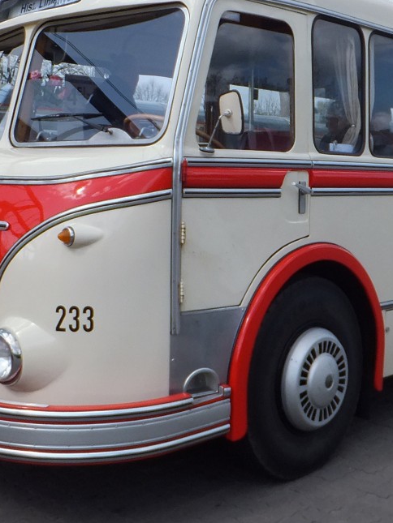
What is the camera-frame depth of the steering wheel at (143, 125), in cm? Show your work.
Edges: (123, 124), (162, 126)
Physical size across the view ≈ 19.5 cm
Size in pixels = √((162 - 123)² + (126 - 124)²) = 39 px
Focal length ≈ 800 px
Depth = focal length × physical size / size in pixels = 800 × 19.5 / 39 = 400.0 cm
